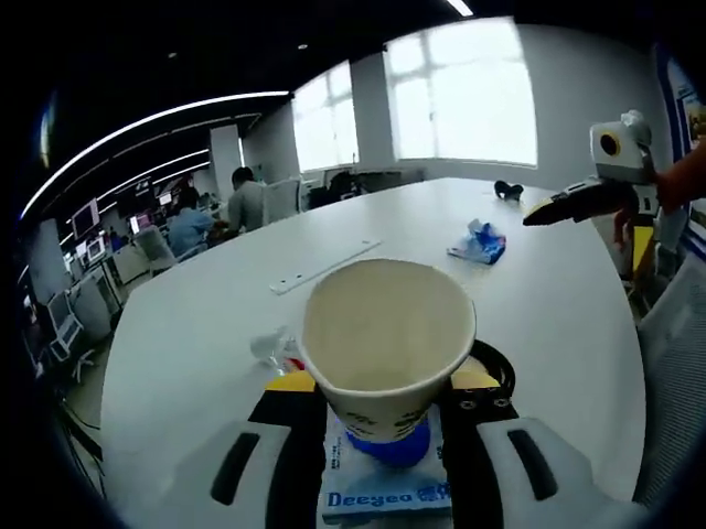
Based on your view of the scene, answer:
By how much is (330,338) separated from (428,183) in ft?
5.352

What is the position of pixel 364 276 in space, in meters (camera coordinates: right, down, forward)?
(-0.006, 0.002, 0.112)

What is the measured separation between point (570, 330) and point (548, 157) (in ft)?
7.338

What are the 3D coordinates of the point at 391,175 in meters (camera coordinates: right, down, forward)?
(0.166, -1.073, 2.454)

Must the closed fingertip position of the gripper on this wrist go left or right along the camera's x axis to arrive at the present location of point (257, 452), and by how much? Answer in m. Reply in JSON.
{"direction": "left", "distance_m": 0.033}

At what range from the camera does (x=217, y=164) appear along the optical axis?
4.046m

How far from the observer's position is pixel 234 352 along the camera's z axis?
10.51 inches

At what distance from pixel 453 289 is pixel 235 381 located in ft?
0.879

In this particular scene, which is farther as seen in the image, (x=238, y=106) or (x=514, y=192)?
(x=238, y=106)

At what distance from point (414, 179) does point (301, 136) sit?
2.774 metres

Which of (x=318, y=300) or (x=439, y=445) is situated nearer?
(x=318, y=300)

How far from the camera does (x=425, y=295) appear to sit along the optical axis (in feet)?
0.359

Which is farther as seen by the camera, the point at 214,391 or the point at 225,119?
the point at 225,119

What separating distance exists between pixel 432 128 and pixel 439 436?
112.23 inches

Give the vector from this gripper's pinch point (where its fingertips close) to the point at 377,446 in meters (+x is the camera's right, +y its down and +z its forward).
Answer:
(0.004, 0.086, 0.021)

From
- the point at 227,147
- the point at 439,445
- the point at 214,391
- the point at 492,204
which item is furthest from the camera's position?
the point at 227,147

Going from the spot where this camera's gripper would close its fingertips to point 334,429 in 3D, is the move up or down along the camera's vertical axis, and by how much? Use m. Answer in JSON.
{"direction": "down", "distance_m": 0.086}

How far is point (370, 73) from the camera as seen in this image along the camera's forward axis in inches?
91.24

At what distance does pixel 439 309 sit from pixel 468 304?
0.057 feet

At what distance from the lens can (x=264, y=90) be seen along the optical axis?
285.5cm

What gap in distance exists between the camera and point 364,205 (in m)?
0.998

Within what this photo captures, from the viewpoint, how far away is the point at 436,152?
240.6 cm

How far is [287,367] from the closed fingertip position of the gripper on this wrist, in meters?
0.113

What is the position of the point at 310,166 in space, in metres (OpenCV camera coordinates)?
(-1.247, -1.992, 3.997)

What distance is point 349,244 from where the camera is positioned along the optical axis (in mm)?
583

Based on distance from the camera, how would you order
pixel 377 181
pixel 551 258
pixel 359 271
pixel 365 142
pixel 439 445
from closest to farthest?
pixel 359 271 → pixel 439 445 → pixel 551 258 → pixel 377 181 → pixel 365 142

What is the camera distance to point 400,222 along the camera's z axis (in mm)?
706
